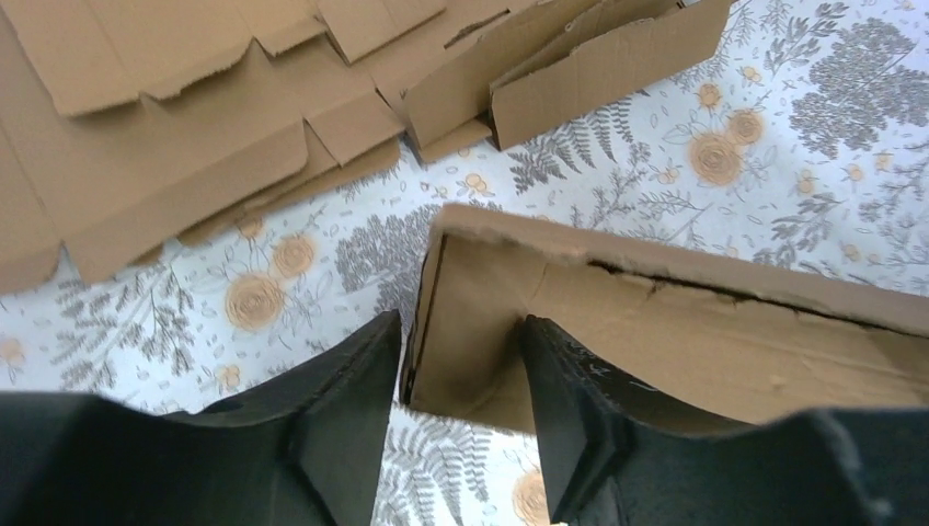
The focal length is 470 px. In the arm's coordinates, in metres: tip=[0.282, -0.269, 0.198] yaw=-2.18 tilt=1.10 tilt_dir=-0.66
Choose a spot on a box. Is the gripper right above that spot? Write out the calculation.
Box: at (763, 342)
Spot straight below the gripper: (459, 327)
Error right in the picture ≈ 0.096 m
Error up in the picture ≈ -0.005 m
Picture right, in the arm's axes = (cos(yaw), sin(yaw)) = (cos(-2.18), sin(-2.18)) = (-0.572, -0.820)
Picture up, in the arm's axes = (-sin(yaw), cos(yaw)) = (0.820, -0.572)
Move = error right × picture right + error up × picture up = 0.096 × (-0.572, -0.820) + (-0.005) × (0.820, -0.572) = (-0.059, -0.076) m
New position = tip + move = (0.282, -0.269) + (-0.059, -0.076) = (0.223, -0.345) m
Length of the move = √((-0.059)² + (-0.076)²) = 0.096 m
Lined up (within 0.02 m)? 0.096 ≥ 0.02, so no
